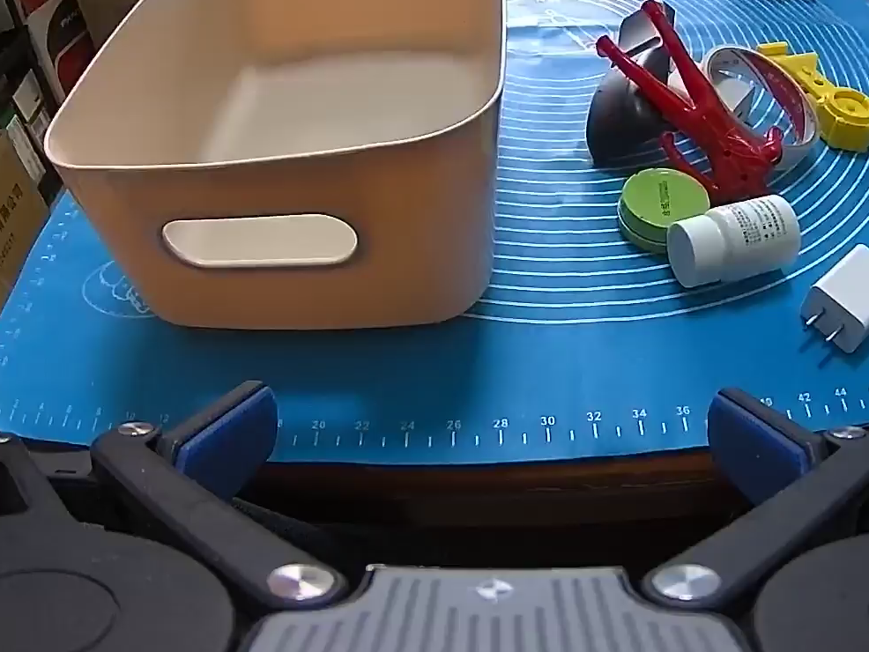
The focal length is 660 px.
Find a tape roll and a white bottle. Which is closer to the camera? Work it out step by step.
Tape roll: at (764, 74), depth ≈ 40.5 cm
White bottle: at (733, 239), depth ≈ 29.4 cm
Comparison: 29.4 < 40.5
Answer: white bottle
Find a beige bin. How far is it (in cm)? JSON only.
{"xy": [230, 179], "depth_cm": 21.3}
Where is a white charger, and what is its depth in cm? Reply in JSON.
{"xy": [853, 296], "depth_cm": 27.8}
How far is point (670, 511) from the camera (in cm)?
26.5
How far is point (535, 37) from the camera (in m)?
0.495
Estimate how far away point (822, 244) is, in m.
0.333
